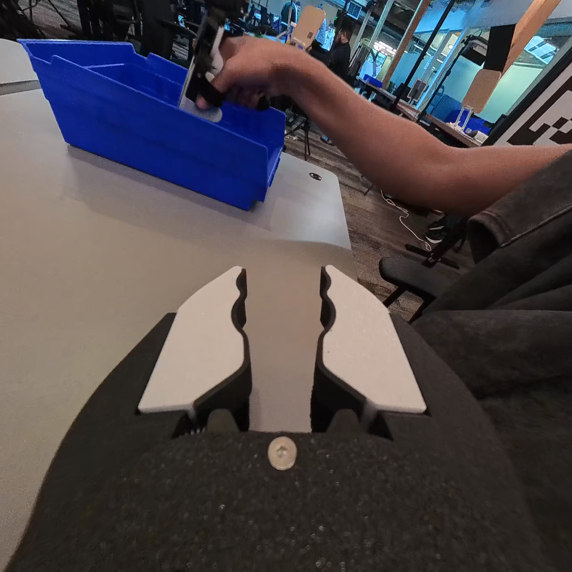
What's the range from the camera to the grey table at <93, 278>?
22cm.
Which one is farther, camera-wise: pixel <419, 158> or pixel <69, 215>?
Pixel <419, 158>.
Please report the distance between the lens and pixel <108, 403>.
6cm.
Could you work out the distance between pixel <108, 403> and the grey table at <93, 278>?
21cm.
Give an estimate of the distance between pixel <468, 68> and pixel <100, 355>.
555cm.
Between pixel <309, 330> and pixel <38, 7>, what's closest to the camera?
Pixel <309, 330>.
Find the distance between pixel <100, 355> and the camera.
18cm.
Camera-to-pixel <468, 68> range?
359cm.
